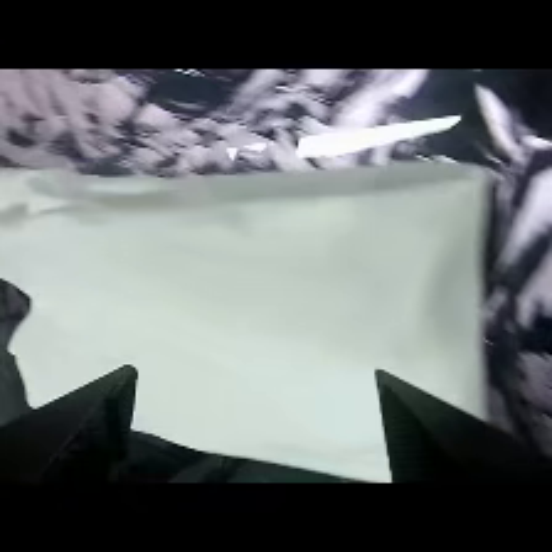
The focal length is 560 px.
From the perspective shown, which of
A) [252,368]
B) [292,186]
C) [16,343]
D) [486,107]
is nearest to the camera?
[486,107]

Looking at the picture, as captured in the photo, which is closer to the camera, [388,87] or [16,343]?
[388,87]

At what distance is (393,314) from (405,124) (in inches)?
3.58

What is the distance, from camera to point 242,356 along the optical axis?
1.171 ft

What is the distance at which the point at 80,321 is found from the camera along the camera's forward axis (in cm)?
44.0

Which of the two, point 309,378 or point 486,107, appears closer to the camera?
point 486,107

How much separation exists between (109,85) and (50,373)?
0.256 meters

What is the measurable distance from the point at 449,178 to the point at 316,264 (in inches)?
3.20

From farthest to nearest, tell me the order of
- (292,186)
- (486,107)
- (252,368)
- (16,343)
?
(16,343) > (252,368) > (292,186) > (486,107)

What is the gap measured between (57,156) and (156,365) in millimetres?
159

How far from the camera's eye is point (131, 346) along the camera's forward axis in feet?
1.360

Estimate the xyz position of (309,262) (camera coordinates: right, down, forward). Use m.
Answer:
(0.036, -0.023, 0.295)

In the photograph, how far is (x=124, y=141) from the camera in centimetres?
33.9

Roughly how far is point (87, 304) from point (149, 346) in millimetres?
62

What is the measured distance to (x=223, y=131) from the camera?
0.293 meters

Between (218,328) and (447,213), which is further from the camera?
(218,328)

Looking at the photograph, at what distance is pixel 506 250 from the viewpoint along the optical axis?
0.764ft

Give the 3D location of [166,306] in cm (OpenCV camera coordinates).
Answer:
(-5.0, 0.0, 37.8)

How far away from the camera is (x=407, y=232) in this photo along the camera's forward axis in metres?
0.255

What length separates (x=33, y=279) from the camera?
1.468 ft

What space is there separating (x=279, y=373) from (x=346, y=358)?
5.1 cm

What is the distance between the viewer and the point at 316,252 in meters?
0.289

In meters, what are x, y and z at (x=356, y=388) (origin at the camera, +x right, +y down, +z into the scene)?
(0.064, 0.045, 0.315)
